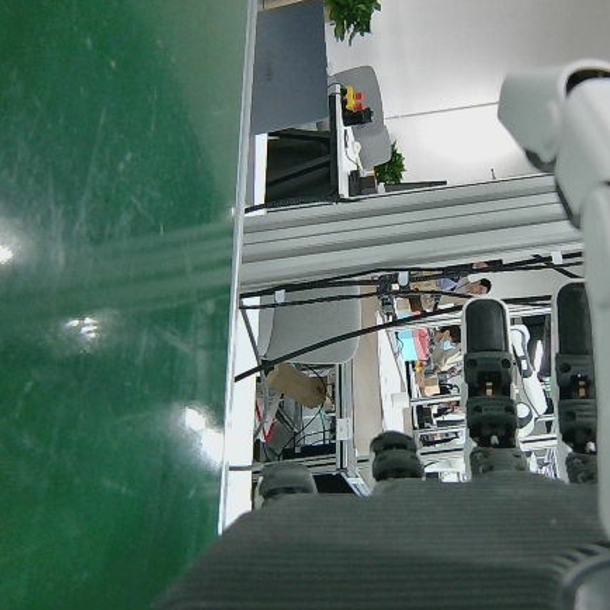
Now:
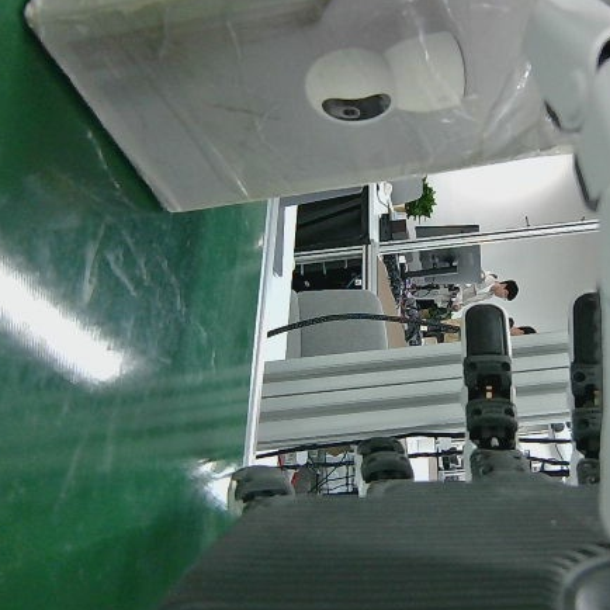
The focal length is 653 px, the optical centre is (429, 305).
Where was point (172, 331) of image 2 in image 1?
[177, 90]
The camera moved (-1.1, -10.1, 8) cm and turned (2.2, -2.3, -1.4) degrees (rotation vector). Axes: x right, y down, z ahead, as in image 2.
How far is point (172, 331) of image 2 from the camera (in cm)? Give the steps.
In image 1: (177, 90)
Lens distortion: small
With the camera's turn undone = (177, 90) rotated by (-2.2, 2.3, 1.4) degrees = (214, 115)
Disparity in y = 115 - 331 = -216 px
Pixels from centre = 115 - 305 = -190 px
Depth = (focal length * move down - pixels from centre * move ahead) / disparity = (653 * (-10.1) - (-190) * 8) / (-216) = (-6595.3 - (-1520)) / (-216) = -5075.3 / (-216) = 23.5 cm
